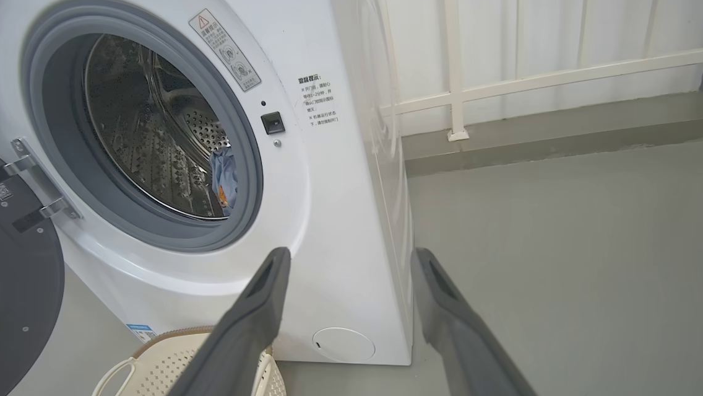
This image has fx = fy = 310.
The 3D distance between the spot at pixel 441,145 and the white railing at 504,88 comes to 10.3 inches.
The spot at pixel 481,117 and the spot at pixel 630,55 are 18.1 inches apart.
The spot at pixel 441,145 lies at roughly 43.0 inches from the camera.
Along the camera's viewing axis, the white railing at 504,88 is 40.2 inches out.
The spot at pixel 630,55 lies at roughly 37.3 inches from the camera.
